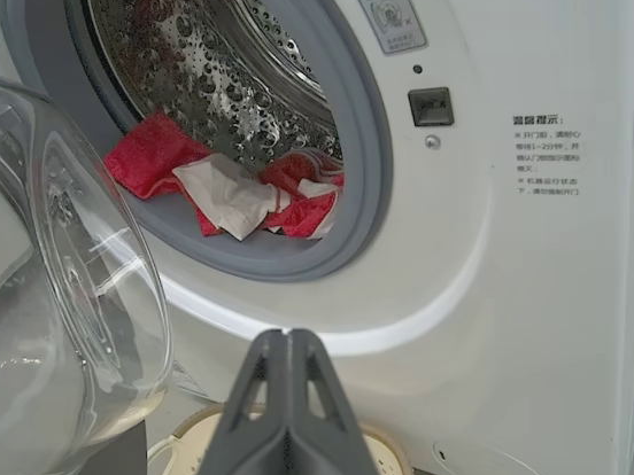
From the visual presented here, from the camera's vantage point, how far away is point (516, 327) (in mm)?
341

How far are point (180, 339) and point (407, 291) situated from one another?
0.308 meters

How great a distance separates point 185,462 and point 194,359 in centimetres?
11.6

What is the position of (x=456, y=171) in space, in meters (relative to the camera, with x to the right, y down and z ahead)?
(0.071, -0.033, 0.310)

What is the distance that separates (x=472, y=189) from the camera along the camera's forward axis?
309 millimetres

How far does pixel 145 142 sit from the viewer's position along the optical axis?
510mm

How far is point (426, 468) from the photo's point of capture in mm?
531

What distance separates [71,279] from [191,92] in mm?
328

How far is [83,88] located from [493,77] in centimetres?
34.0

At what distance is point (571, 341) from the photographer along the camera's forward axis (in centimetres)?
32.8

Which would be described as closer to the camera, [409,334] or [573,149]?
[573,149]

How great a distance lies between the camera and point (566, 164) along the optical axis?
26.6 cm

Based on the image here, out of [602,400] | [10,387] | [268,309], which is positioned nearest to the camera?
[10,387]

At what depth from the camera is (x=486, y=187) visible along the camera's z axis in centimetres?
30.3

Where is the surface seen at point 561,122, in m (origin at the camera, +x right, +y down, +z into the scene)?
(0.101, -0.047, 0.257)

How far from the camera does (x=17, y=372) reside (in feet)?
0.827

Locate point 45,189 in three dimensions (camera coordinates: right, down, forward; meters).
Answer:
(-0.152, -0.027, 0.311)

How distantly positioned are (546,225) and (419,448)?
296mm

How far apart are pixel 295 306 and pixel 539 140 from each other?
0.829ft

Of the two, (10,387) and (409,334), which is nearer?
(10,387)

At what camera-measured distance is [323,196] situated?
1.478 feet

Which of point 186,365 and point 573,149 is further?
point 186,365

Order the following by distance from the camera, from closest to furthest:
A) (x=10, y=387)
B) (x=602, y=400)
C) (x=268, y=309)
(x=10, y=387), (x=602, y=400), (x=268, y=309)
